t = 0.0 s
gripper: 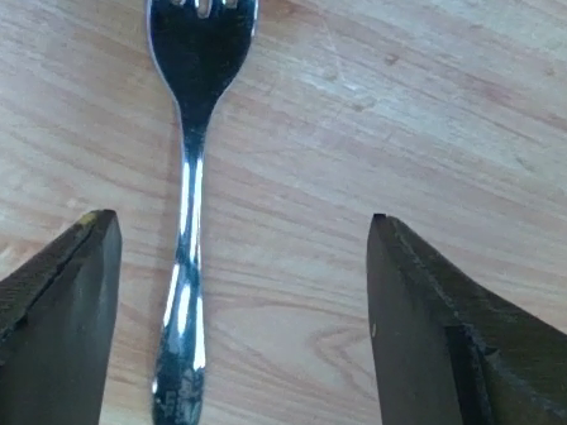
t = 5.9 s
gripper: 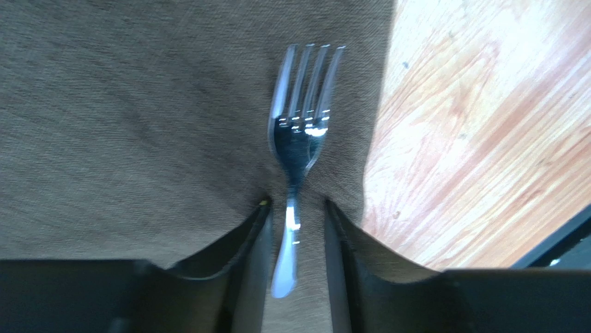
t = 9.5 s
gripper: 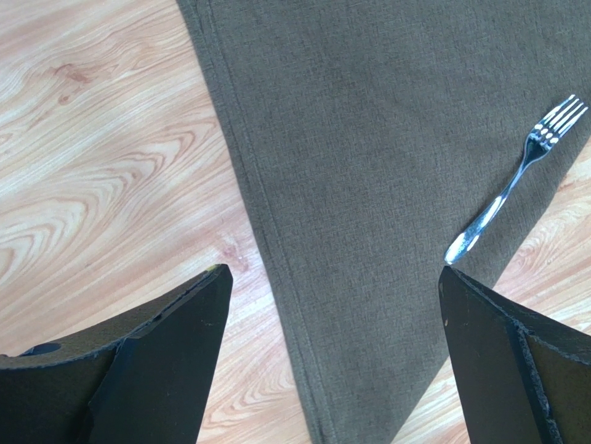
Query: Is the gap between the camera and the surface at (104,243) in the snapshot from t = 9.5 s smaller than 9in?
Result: No.
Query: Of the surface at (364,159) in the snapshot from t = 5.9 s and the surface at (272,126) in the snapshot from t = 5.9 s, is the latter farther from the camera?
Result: No.
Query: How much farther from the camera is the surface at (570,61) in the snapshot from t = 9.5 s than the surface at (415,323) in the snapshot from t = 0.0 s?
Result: 7.9in.
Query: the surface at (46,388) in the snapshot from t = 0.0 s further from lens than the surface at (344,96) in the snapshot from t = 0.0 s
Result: No.
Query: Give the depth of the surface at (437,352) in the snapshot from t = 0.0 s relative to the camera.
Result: ~3.8in.
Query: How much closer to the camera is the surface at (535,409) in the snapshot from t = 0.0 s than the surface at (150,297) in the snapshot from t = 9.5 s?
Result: 10.7in.
